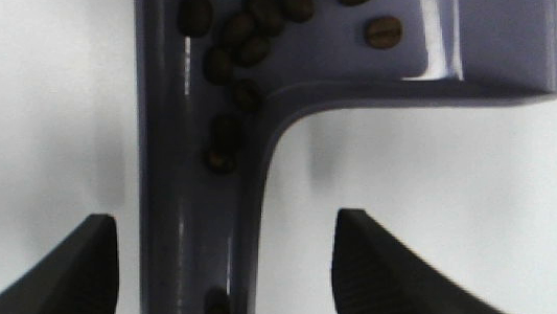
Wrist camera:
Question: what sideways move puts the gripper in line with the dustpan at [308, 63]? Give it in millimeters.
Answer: Right 24 millimeters.

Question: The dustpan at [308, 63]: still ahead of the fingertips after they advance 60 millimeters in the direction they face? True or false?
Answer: False.

